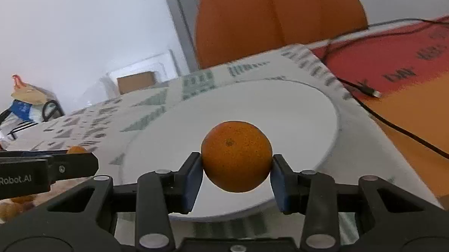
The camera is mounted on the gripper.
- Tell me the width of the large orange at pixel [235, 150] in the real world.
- 3.1 cm
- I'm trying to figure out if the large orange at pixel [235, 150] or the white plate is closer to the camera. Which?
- the large orange
